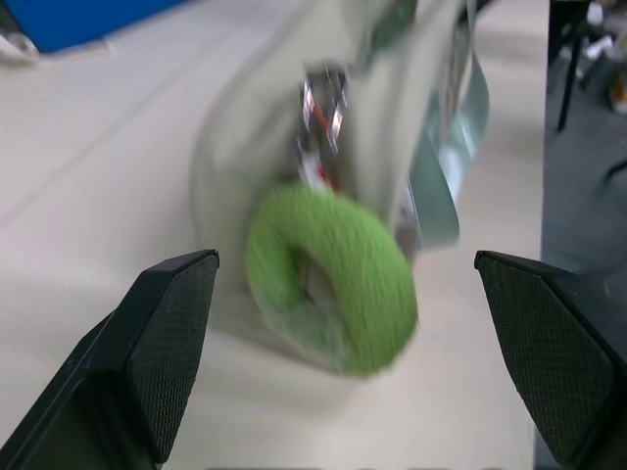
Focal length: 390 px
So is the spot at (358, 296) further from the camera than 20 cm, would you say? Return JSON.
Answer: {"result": false}
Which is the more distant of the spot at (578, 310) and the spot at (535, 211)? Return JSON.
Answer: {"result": "spot at (535, 211)"}
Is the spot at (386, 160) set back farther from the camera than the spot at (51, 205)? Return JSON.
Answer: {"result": false}
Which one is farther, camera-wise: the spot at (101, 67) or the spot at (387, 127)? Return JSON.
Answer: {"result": "spot at (101, 67)"}
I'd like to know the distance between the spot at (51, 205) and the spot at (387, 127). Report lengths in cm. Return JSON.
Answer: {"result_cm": 27.4}
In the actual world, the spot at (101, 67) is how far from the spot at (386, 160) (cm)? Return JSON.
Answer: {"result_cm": 41.1}
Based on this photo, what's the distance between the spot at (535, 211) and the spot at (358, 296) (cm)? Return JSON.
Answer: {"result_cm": 26.1}
